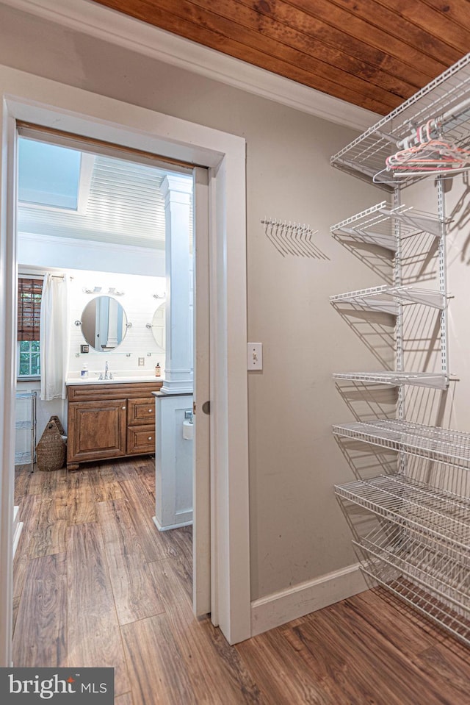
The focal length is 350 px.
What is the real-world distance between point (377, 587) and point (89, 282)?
13.9 ft

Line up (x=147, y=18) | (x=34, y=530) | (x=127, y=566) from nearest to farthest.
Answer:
(x=147, y=18) → (x=127, y=566) → (x=34, y=530)

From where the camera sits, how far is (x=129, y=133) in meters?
1.34

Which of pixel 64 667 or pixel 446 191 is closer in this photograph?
pixel 64 667

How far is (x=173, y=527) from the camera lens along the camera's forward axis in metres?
2.47

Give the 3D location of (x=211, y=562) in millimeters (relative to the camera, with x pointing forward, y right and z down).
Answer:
(1595, -105, 953)

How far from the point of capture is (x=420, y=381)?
5.13 feet

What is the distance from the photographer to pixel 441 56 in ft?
4.72

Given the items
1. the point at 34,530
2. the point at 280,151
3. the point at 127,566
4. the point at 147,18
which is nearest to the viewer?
the point at 147,18

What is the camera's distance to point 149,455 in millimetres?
4191

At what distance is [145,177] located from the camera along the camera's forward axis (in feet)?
9.14

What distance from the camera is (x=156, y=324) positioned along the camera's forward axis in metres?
4.81

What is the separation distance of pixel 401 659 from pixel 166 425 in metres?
1.77

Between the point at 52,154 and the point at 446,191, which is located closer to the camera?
the point at 446,191

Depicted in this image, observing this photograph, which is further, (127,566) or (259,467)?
(127,566)

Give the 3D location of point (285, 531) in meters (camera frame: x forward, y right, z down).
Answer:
(1.61, 0.23, 0.82)

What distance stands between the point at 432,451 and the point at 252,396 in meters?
0.72

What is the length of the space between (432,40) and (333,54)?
0.37 meters

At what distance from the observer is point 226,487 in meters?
1.48

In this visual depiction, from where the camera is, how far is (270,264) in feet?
5.27

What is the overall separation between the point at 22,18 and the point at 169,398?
2033 mm

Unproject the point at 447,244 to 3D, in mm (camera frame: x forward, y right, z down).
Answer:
(1665, 1007, -511)

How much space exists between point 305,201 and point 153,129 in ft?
2.48
